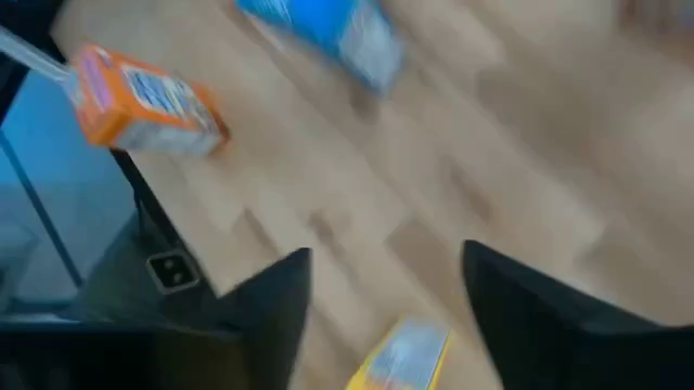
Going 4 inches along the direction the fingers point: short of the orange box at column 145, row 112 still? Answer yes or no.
Yes
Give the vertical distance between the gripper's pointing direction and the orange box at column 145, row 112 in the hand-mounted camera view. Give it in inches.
Up by 0.8 inches
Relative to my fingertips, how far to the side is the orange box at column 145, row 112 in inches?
Left by 7.1 inches
